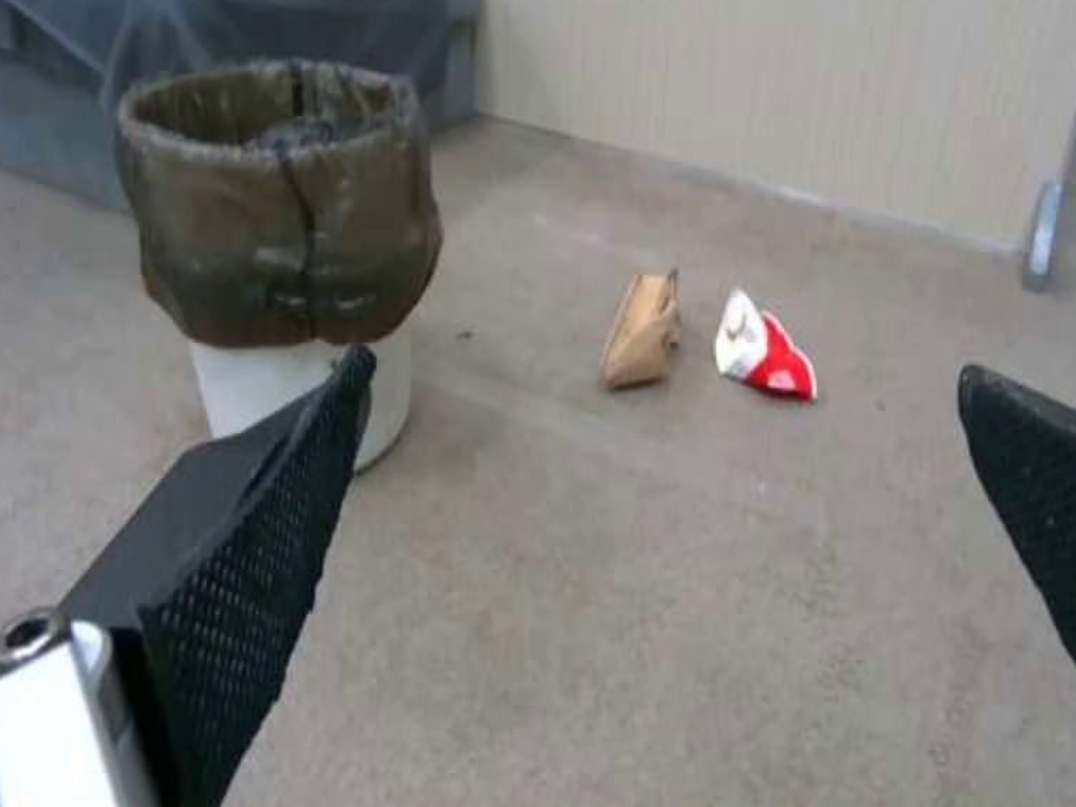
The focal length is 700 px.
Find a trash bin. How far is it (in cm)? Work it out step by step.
Position in the image: (282, 238)
Edges: (145, 286), (439, 246)
Size in the image = sqrt((439 - 145)^2 + (286 - 246)^2) = 297 px
True size ≈ 25.4 cm
Distance from the camera = focal length * true size / size in the image = 700 * 25.4 / 297 = 59.9 cm
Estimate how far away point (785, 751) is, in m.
0.510
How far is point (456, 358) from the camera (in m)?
0.877
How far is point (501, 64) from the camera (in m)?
1.606
